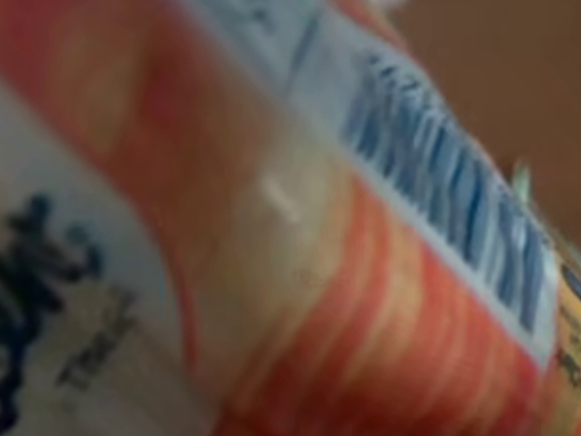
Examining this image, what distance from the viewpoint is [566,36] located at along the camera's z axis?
1.910 feet

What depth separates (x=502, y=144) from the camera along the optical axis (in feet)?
1.763

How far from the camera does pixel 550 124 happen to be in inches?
21.75

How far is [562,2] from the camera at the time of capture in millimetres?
592

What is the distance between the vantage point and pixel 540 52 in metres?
0.571

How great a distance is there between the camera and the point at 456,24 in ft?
1.843

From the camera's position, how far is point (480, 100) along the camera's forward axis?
545 mm

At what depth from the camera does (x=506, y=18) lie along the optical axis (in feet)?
1.884

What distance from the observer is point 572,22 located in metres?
0.587
